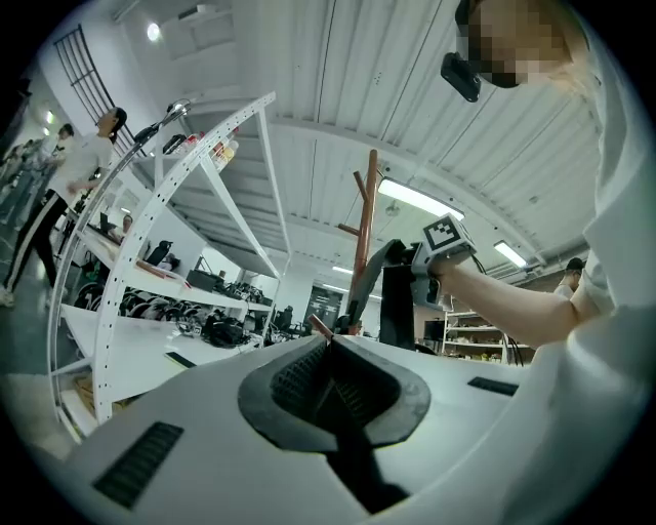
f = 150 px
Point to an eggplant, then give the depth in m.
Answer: I can't tell, because I don't see any eggplant.
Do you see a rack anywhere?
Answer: yes
